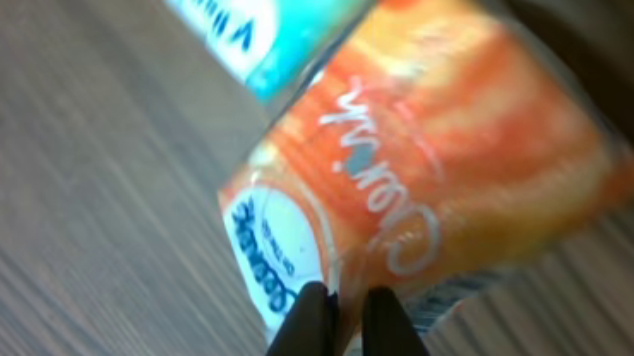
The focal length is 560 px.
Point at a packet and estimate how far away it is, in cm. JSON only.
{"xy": [439, 158], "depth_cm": 8.9}
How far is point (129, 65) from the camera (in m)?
0.160
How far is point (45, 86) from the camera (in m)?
0.174
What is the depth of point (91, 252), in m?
0.186
